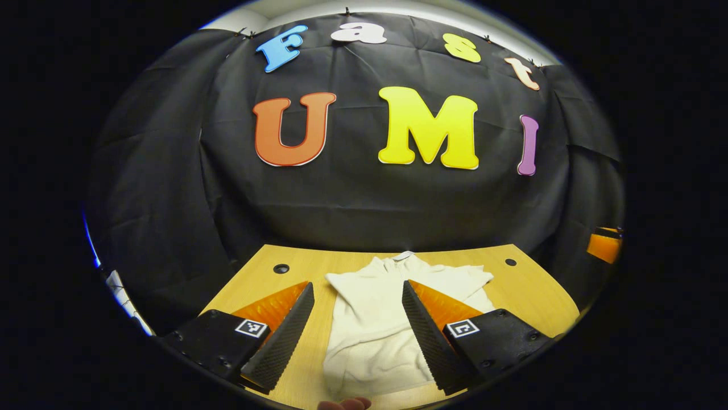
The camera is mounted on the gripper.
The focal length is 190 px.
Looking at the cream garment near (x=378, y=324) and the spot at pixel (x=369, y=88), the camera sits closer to the cream garment near (x=378, y=324).
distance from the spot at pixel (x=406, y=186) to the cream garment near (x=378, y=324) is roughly 18.4 in
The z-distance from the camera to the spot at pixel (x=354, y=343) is 10.2 in.
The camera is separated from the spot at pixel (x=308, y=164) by 22.6 in.
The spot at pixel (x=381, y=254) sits 25.3 in from the camera.
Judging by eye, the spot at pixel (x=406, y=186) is 23.0 in from the camera.
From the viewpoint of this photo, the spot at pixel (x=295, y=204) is 24.3 in away.
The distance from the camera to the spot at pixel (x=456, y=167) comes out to 21.9 in.
